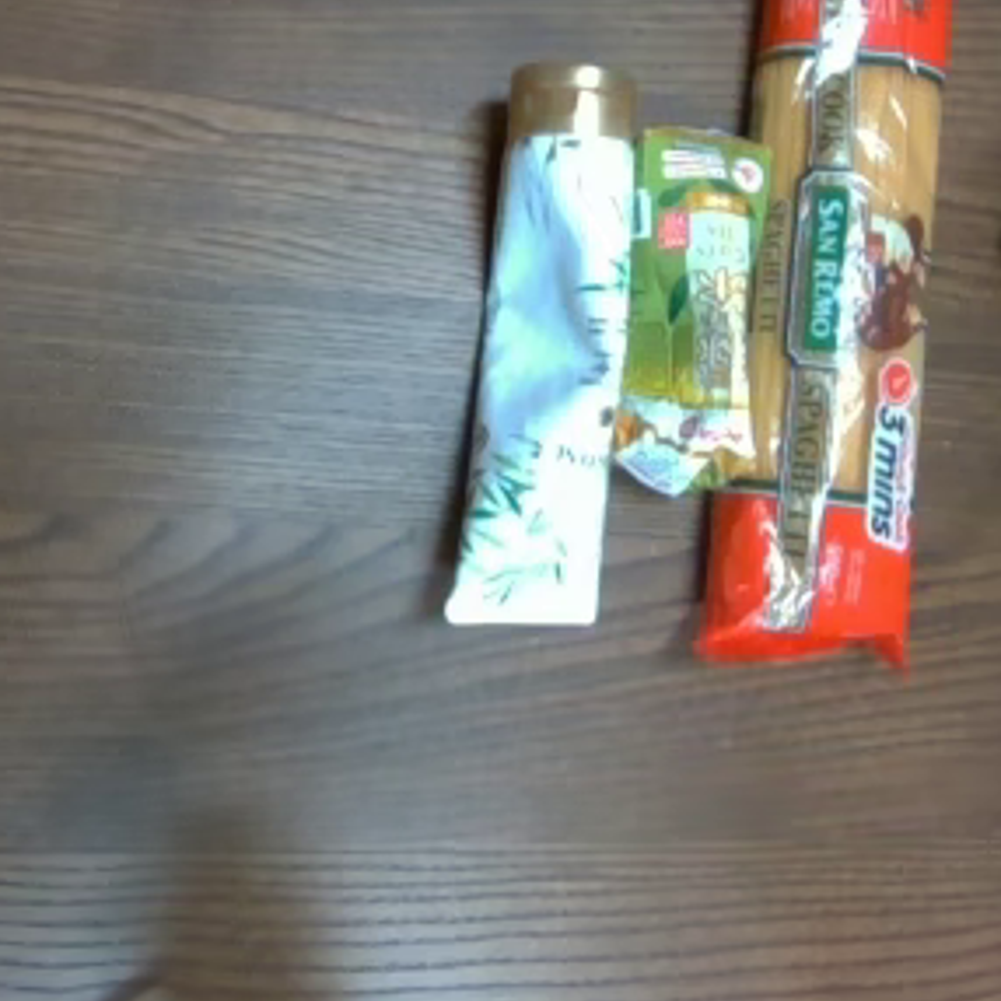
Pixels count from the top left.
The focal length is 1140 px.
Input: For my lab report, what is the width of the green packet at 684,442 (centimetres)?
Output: 4.3 cm.
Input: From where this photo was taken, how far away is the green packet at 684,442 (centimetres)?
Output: 42.8 cm.
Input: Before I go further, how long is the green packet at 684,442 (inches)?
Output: 5.5 in.
